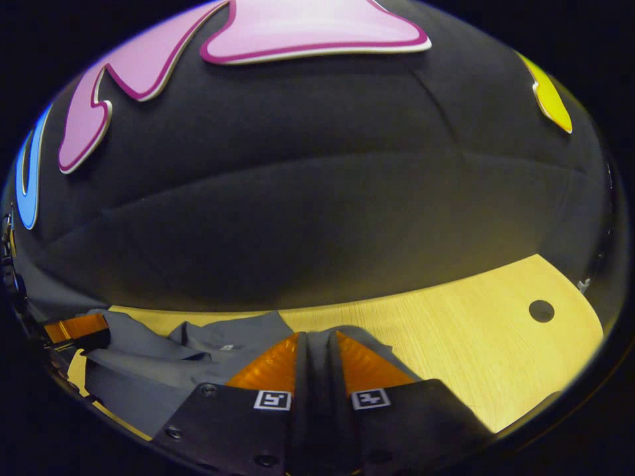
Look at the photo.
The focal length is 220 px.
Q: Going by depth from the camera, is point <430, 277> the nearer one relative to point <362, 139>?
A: no
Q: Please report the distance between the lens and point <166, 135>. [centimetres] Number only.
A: 10.8
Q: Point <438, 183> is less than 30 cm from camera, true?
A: yes
